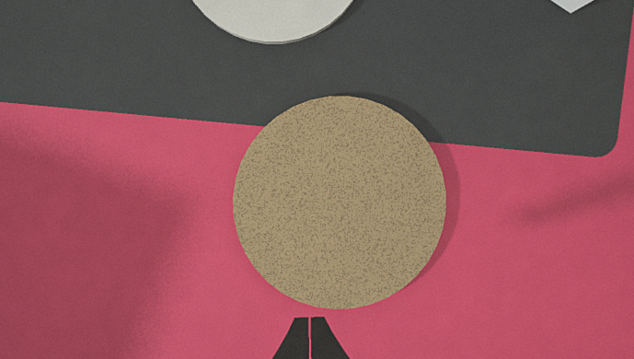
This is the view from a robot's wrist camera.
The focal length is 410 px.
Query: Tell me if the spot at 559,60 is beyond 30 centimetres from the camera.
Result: no
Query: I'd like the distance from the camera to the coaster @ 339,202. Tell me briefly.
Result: About 19.3 centimetres.
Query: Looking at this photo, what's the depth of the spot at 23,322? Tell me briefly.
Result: It's roughly 19.4 centimetres from the lens.
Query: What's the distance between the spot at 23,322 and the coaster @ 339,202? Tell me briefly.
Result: They're about 15.9 centimetres apart.
